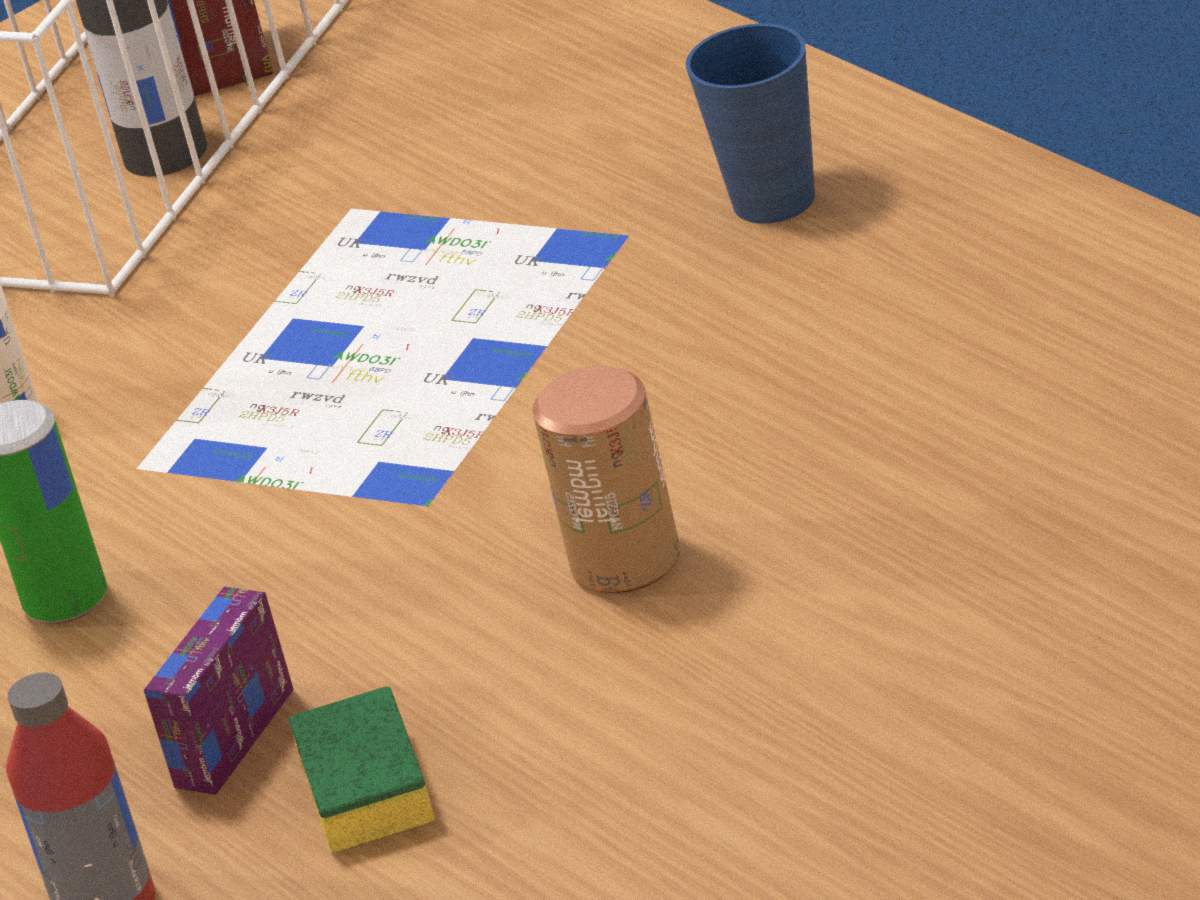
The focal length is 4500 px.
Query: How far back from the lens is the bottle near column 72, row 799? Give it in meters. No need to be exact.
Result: about 2.4 meters
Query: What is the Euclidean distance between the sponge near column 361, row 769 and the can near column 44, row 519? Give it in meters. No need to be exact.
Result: about 0.3 meters
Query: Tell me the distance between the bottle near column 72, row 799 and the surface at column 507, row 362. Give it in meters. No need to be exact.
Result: about 0.5 meters
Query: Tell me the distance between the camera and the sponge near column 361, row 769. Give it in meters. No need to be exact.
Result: about 2.5 meters
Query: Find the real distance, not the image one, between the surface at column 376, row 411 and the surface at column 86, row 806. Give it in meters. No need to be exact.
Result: about 0.5 meters
